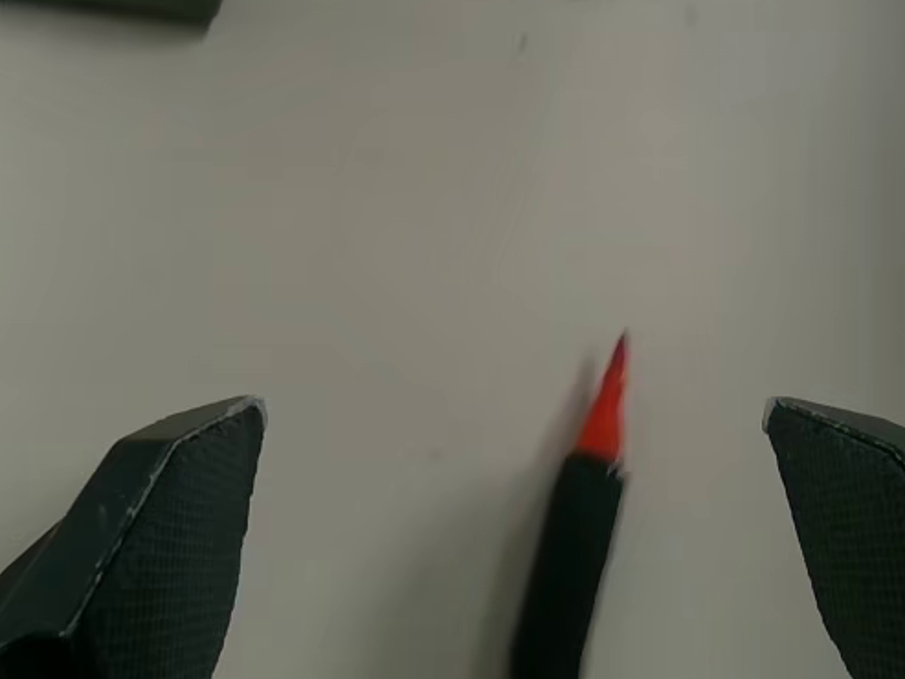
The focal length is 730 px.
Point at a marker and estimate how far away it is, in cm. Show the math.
Location: (568, 558)
Endpoints: (535, 558), (603, 574)
Span in pixels = √((603 − 535)² + (574 − 558)²) = 70 px
Real span ≈ 1.2 cm
Depth = focal length × real span ÷ span in pixels = 730 × 1.2 ÷ 70 = 12.5 cm
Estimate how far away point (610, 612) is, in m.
0.131
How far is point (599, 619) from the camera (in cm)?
13.0
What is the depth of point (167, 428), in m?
0.082
